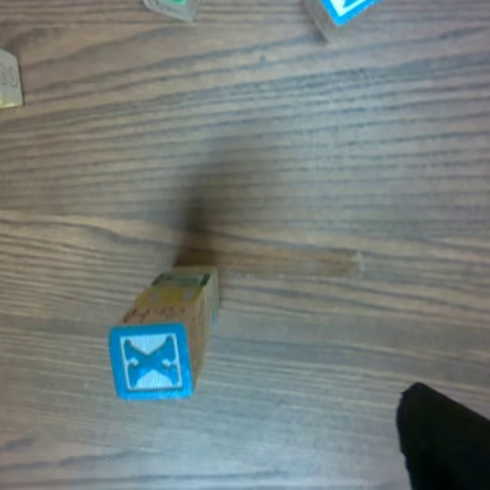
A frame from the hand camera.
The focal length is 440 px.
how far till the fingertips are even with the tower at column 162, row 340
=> 2.5 inches in the pointing direction.
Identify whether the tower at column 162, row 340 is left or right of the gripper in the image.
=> Confirmed: left.
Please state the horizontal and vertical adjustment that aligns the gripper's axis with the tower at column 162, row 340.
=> The gripper should go 0.5 inches left and 1.2 inches down.
